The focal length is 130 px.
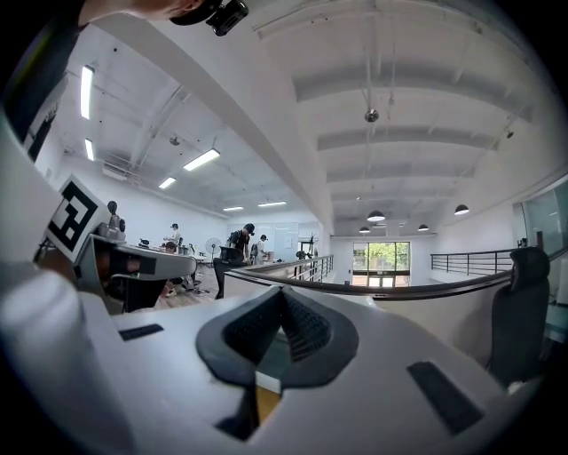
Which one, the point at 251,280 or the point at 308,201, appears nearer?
the point at 251,280

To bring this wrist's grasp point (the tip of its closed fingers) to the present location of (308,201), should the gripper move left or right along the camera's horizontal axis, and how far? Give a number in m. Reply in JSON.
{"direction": "right", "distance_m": 0.504}

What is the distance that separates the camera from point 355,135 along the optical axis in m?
2.502

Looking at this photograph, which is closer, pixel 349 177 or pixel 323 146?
pixel 323 146

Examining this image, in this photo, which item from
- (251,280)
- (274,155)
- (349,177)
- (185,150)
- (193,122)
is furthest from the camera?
(349,177)

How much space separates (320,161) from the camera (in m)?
3.299

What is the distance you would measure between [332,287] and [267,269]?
2.655ft

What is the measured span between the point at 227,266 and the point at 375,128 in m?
3.671

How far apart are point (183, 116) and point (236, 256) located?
3.015 metres

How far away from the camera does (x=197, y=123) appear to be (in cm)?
216.4

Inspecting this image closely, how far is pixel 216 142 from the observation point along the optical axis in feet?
9.099

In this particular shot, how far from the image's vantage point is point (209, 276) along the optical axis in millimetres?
3776

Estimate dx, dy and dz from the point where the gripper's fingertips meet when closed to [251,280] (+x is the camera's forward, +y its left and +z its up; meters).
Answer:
(0.618, 0.174, -0.282)

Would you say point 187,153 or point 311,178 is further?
point 187,153

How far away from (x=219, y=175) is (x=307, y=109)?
10.856ft

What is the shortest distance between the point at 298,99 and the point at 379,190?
3.984 m

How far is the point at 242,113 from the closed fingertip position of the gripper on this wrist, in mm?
1186

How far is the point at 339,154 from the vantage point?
117.33 inches

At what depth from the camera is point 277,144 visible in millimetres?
1301

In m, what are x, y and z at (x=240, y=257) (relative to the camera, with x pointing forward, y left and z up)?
(1.382, 0.454, -0.378)

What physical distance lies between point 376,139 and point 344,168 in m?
1.216

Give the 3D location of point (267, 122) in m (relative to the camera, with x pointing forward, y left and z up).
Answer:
(1.121, 0.150, 0.971)

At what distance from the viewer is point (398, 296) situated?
1.377 ft

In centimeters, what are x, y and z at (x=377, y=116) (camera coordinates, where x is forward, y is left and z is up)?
(124.1, -121.8, 135.7)

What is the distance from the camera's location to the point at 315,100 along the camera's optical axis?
1804 mm

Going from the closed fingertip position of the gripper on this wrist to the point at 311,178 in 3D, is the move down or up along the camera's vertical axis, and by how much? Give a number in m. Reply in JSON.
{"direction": "up", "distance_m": 0.918}

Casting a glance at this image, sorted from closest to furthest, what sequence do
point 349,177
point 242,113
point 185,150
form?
point 242,113 → point 185,150 → point 349,177
